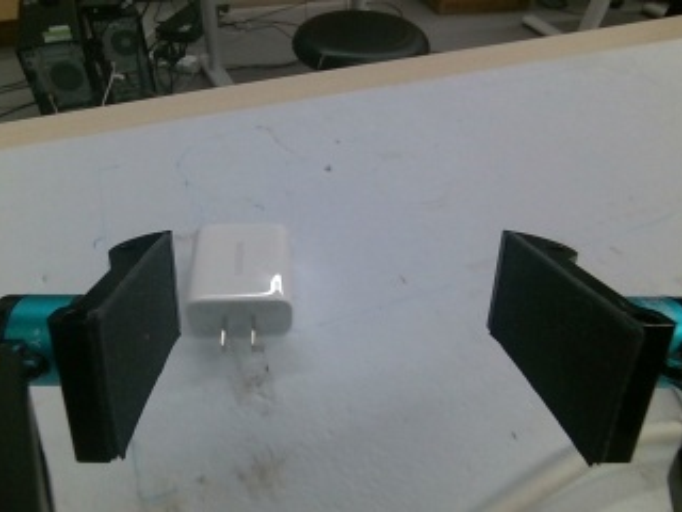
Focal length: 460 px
What would you say the width of the small white plastic wall charger is (cm)?
4.2 centimeters
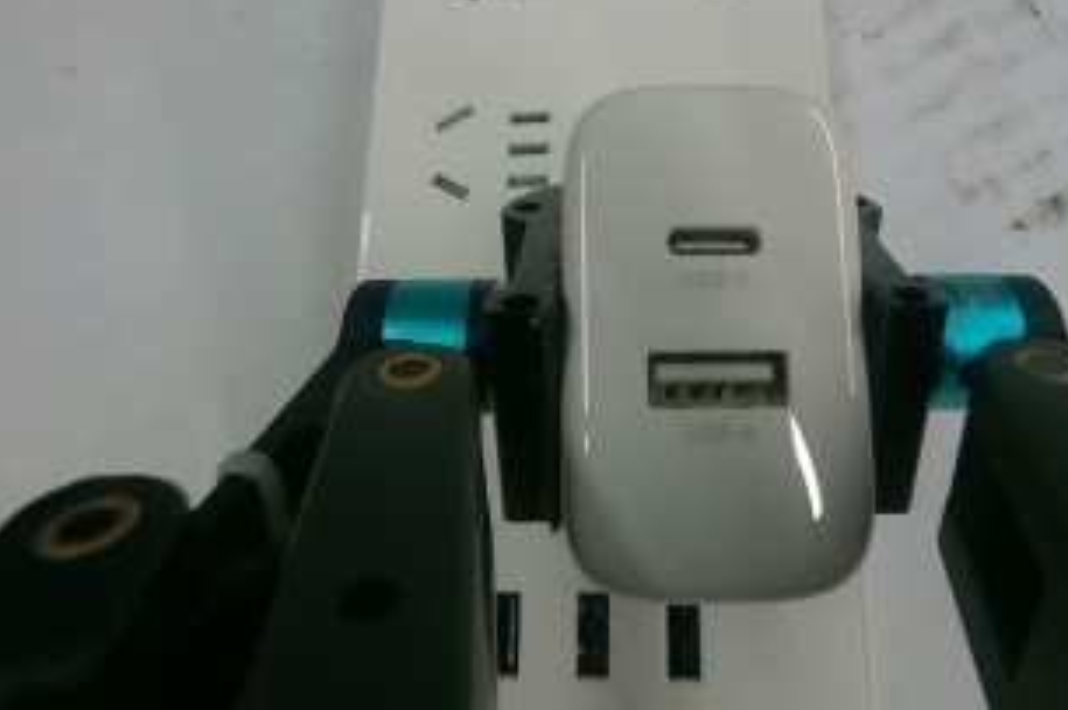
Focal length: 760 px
What would you say the width of the white charger is (cm)?
3.4 centimeters
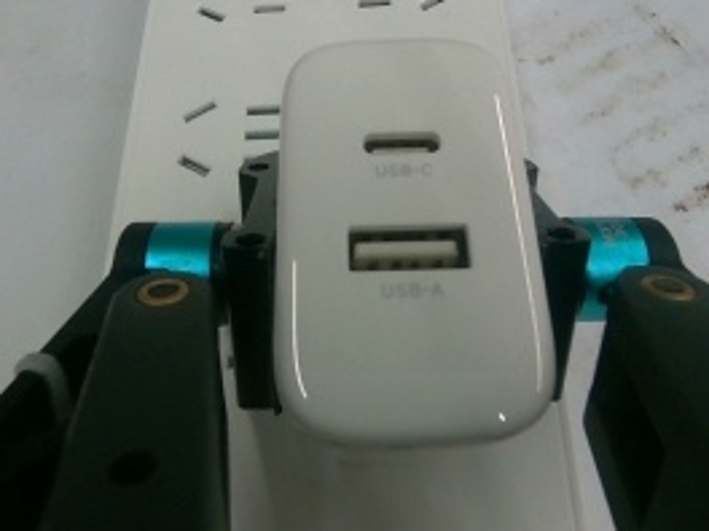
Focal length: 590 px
What would you say the width of the white USB charger is (cm)?
3.5 centimeters
